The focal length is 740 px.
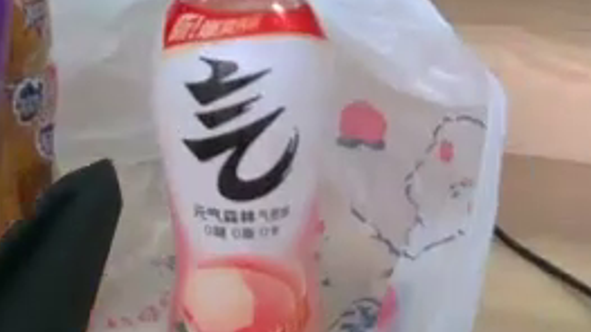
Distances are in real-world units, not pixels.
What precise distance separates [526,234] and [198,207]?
0.891ft

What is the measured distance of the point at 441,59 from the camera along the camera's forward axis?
32.8 centimetres

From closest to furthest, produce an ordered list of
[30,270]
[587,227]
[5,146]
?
[30,270] → [5,146] → [587,227]

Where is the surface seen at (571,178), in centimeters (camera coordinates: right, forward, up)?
(20.8, 53.7, -1.0)

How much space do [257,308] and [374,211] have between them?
132 millimetres

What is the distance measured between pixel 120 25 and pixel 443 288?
8.90 inches

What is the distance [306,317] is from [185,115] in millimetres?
103

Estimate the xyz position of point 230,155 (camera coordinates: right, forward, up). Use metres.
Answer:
(-0.021, 0.248, 0.003)

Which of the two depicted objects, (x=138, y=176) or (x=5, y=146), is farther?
(x=138, y=176)

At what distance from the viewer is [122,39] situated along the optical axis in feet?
1.32

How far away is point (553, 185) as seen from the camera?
0.53 metres

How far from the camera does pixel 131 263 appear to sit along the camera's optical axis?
42.2cm

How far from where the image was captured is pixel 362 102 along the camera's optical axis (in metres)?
0.38

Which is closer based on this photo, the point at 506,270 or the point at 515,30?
the point at 506,270

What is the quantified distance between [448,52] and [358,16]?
0.05m

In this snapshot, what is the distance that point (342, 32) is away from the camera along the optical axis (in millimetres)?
347

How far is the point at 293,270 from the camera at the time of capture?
28.3 cm

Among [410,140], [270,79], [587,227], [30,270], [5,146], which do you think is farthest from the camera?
[587,227]

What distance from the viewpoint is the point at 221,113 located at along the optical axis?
241mm

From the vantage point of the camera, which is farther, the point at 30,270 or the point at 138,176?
the point at 138,176

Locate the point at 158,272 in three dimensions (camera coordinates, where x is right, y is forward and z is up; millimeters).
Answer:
(-75, 417, -60)

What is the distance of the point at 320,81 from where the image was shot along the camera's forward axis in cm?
25.2
